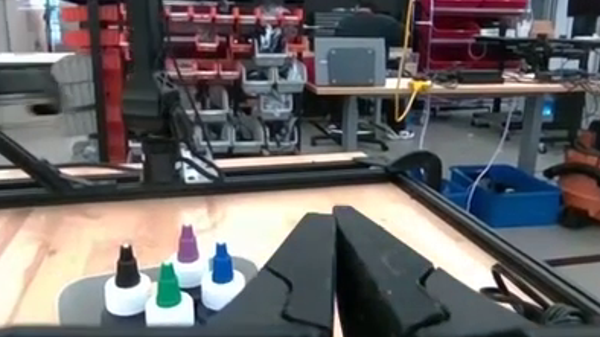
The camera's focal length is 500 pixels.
the spot at (485, 121) distance from viewpoint = 4.56 m.
depth reading for the spot at (163, 249) = 0.56 m.
depth to the spot at (465, 281) = 0.51 m.
the spot at (351, 81) camera range = 2.36 m.
the spot at (26, 17) depth from viewpoint = 4.20 m.
nearest to cam (the spot at (113, 270)|the spot at (483, 31)) = The spot at (113, 270).
the spot at (485, 121) distance from the spot at (26, 17) = 4.23 m.
